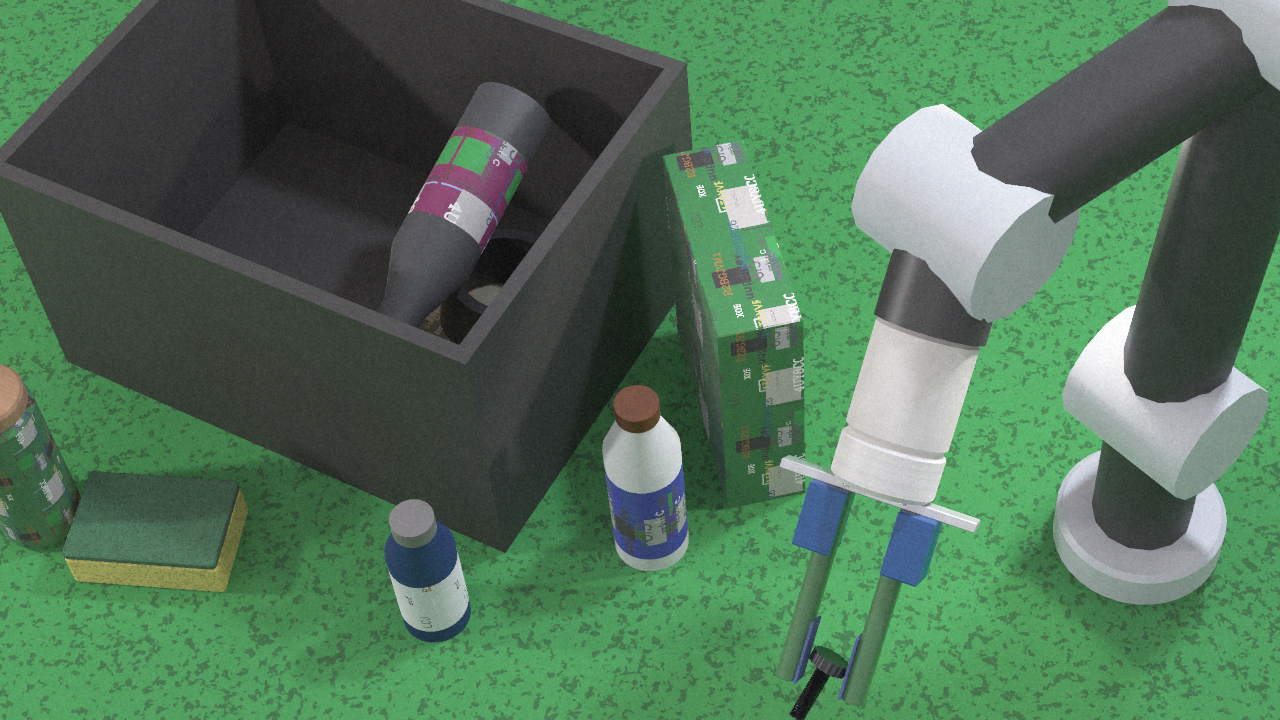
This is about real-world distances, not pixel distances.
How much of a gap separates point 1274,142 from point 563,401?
558 mm

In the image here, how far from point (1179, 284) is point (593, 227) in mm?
407

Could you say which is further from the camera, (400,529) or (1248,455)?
(1248,455)

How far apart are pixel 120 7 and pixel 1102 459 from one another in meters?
0.99

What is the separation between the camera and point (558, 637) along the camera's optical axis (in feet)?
4.89

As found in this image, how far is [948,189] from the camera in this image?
1196 millimetres

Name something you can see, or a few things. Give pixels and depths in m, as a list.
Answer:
- bolt (824, 669): 1.271 m
- sponge (156, 531): 1.524 m

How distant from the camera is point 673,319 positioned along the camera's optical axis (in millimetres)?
1660

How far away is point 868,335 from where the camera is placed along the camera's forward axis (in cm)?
163.7

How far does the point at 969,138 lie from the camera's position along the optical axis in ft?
3.99

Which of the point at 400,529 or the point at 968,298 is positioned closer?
the point at 968,298

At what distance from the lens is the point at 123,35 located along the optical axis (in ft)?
5.17

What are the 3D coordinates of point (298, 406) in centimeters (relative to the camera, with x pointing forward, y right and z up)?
(152.9, -24.3, -3.3)

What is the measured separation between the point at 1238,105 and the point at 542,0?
858 mm

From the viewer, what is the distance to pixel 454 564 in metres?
1.45

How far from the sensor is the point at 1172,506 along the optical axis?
4.670ft

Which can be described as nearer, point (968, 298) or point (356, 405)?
point (968, 298)

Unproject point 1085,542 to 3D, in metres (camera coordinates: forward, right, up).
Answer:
(1.469, 0.305, -0.125)
